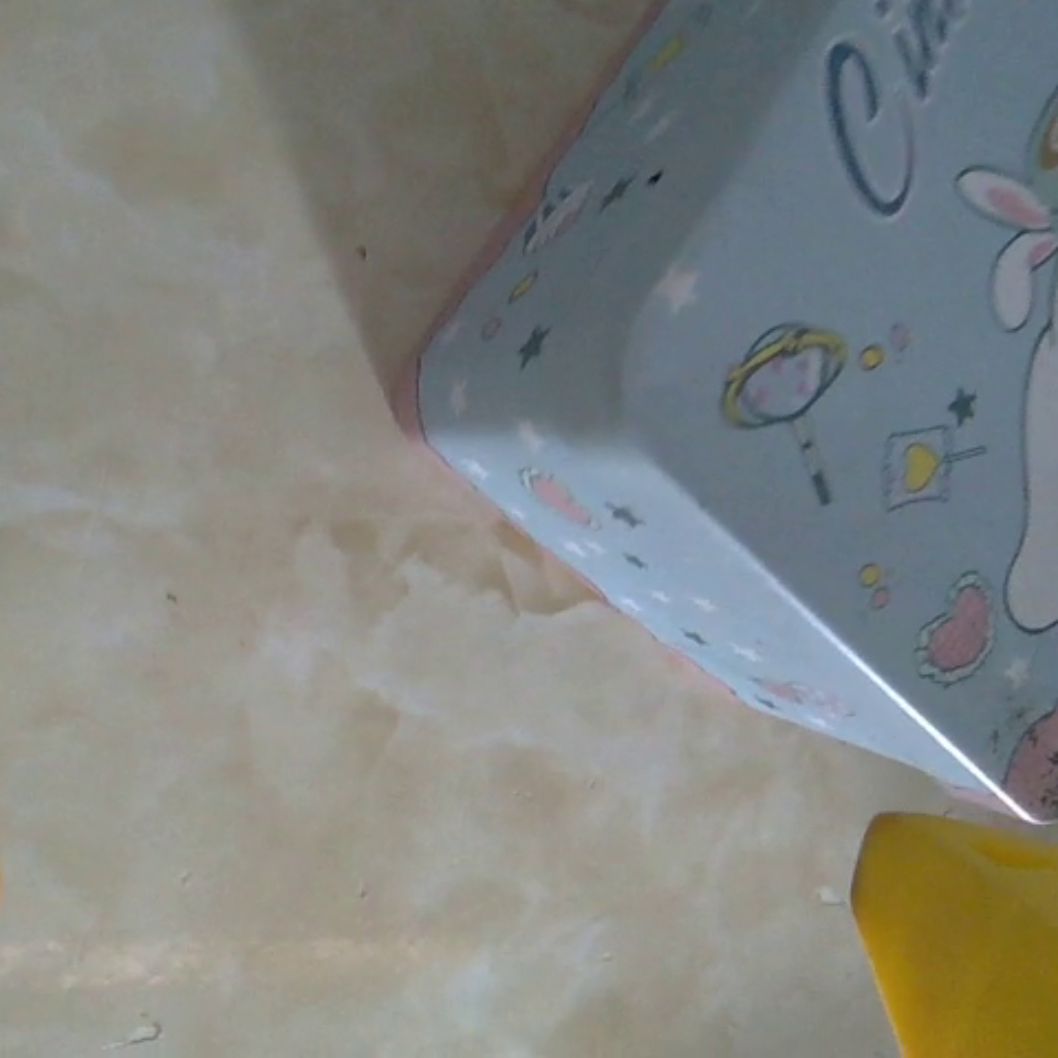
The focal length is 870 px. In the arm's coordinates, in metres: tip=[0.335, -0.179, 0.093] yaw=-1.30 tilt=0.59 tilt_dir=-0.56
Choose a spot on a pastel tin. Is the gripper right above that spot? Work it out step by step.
Pastel tin: pixel (829, 375)
Where the gripper would land: (238, 688)
Gap right in the image ≈ 0.062 m
Gap up in the image ≈ 0.054 m
Image right, in the arm's axes = (cos(yaw), sin(yaw)) = (cos(-1.30), sin(-1.30)) = (0.267, -0.964)
Image up, in the arm's axes = (-sin(yaw), cos(yaw)) = (0.964, 0.267)
Move = gap right × image right + gap up × image up = 0.062 × (0.267, -0.964) + 0.054 × (0.964, 0.267) = (0.069, -0.045) m
Target = tip + move = (0.335, -0.179) + (0.069, -0.045) = (0.404, -0.224) m
Length of the move = √(0.069² + (-0.045)²) = 0.082 m
Lined up (within 0.02 m)? 0.082 ≥ 0.02, so no
